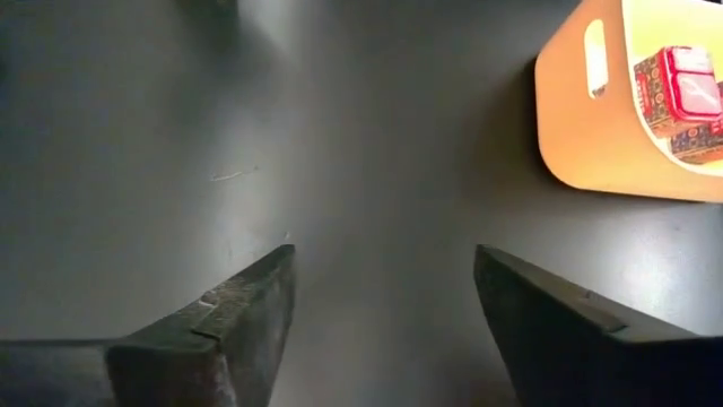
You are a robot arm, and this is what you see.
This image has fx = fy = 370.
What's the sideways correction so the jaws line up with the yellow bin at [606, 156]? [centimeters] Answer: Right 17.4 centimeters
